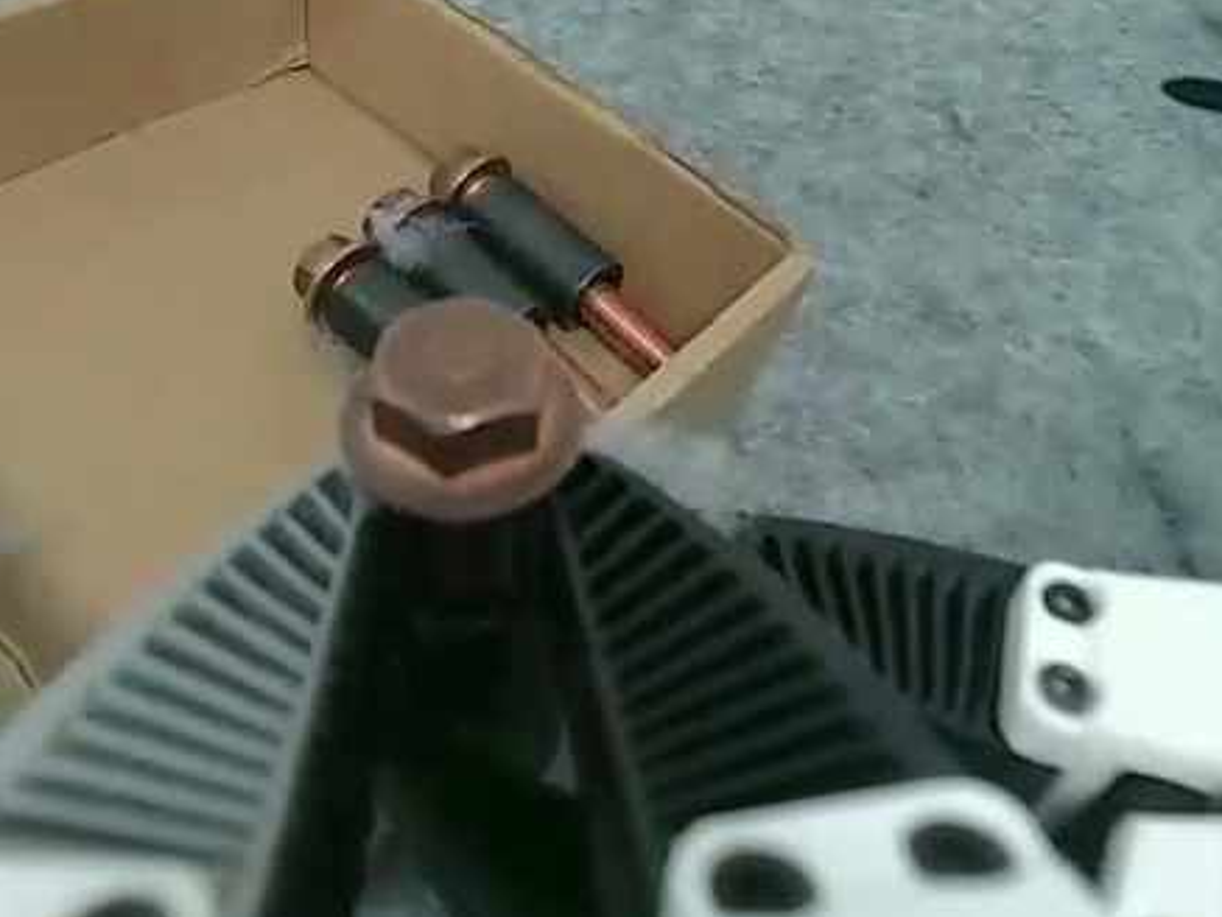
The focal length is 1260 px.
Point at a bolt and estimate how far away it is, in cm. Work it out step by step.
Position in the image: (465, 403)
Opposite edges: (411, 513), (524, 321)
Size in pixels = √((524 - 411)² + (513 - 321)²) = 223 px
Real size ≈ 1.9 cm
Depth = focal length · real size / size in pixels = 1260 · 1.9 / 223 = 10.7 cm
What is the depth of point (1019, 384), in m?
0.27
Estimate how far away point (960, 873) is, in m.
0.07
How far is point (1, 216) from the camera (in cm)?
26.1
